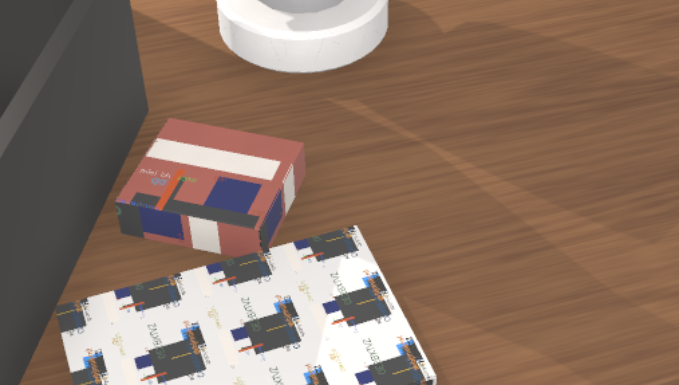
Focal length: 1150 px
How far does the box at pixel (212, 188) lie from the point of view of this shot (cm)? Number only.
68.0
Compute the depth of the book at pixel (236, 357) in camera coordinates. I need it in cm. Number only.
60.9
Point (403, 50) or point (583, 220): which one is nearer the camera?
point (583, 220)
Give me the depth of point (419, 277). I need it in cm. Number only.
66.3
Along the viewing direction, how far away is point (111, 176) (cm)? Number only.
72.0
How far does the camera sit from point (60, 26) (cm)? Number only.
64.2
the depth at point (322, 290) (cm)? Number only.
64.2
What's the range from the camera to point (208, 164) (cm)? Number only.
69.5
